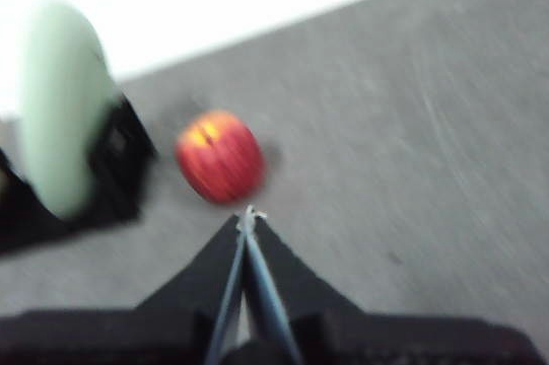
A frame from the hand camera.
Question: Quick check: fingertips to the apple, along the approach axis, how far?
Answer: Close to 23.0cm.

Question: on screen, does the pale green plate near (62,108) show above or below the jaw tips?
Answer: The pale green plate near (62,108) appears above the jaw tips in the photo.

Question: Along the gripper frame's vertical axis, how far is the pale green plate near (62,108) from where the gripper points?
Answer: You'd move 4.2cm down.

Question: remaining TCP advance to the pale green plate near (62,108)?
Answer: Close to 23.9cm.

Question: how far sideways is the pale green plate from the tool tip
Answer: Just about 15.1cm to the left.

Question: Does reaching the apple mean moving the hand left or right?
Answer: My answer: left.

